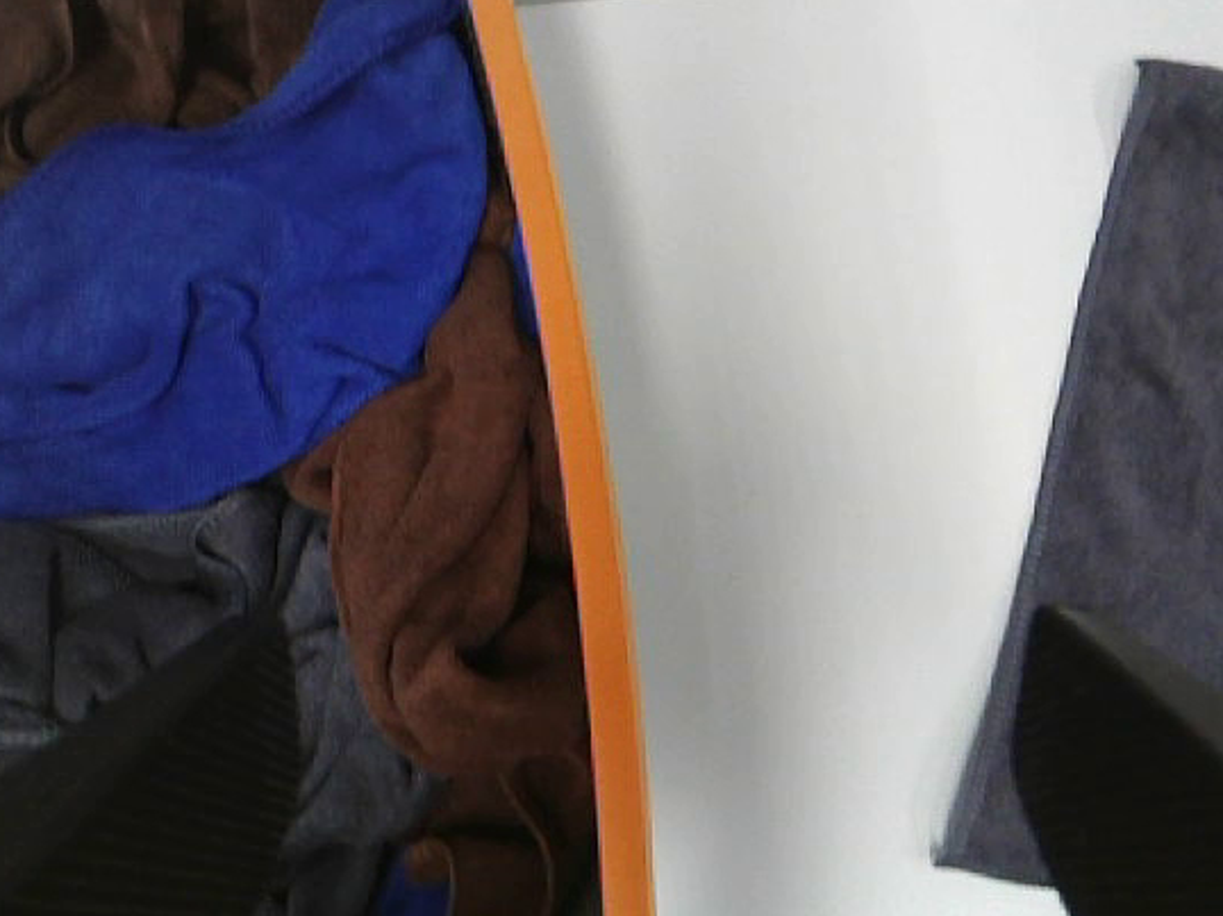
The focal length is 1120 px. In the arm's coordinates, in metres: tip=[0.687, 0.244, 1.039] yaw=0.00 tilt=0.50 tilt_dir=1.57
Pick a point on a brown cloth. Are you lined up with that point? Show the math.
Brown cloth: pixel (439, 489)
Where the gripper would land: (642, 624)
Error right in the image ≈ -0.063 m
Error up in the image ≈ 0.034 m
Image right, in the arm's axes = (cos(yaw), sin(yaw)) = (cos(0.00), sin(0.00)) = (1.000, 0.000)
Image up, in the arm's axes = (-sin(yaw), cos(yaw)) = (0.000, 1.000)
Move = error right × image right + error up × image up = -0.063 × (1.000, 0.000) + 0.034 × (0.000, 1.000) = (-0.063, 0.034) m
Goal = tip + move = (0.687, 0.244) + (-0.063, 0.034) = (0.624, 0.278) m
Length of the move = √((-0.063)² + 0.034²) = 0.072 m
Lined up (within 0.02 m)? 0.072 ≥ 0.02, so no
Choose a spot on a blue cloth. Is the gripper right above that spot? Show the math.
Blue cloth: pixel (182, 303)
Where the gripper would land: (642, 624)
Error right in the image ≈ -0.153 m
Error up in the image ≈ 0.096 m
Image right, in the arm's axes = (cos(yaw), sin(yaw)) = (cos(0.00), sin(0.00)) = (1.000, 0.000)
Image up, in the arm's axes = (-sin(yaw), cos(yaw)) = (0.000, 1.000)
Move = error right × image right + error up × image up = -0.153 × (1.000, 0.000) + 0.096 × (0.000, 1.000) = (-0.153, 0.096) m
Goal = tip + move = (0.687, 0.244) + (-0.153, 0.096) = (0.534, 0.340) m
Length of the move = √((-0.153)² + 0.096²) = 0.181 m
Lined up (within 0.02 m)? 0.181 ≥ 0.02, so no
